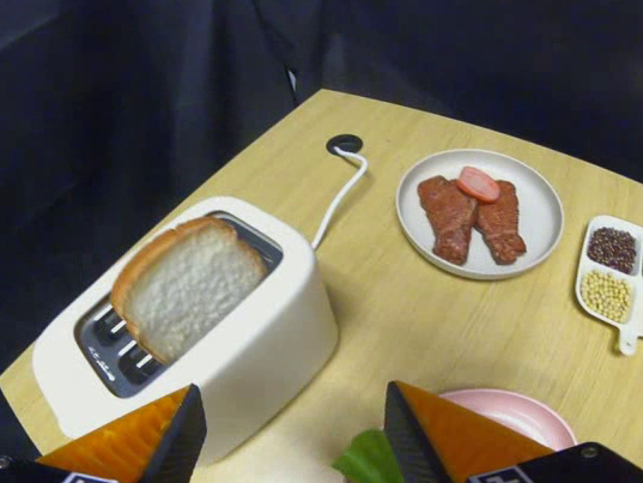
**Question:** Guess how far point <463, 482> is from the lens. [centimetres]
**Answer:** I'd estimate 7.3 centimetres.

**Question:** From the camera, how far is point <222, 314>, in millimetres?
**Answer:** Point <222, 314> sits about 222 millimetres away.

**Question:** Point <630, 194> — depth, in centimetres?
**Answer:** Close to 43.5 centimetres.

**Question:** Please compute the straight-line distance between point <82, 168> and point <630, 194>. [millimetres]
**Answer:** Around 1041 millimetres.

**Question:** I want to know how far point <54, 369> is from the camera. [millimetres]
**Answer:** Somewhere near 206 millimetres.

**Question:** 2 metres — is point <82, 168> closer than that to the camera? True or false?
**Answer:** True

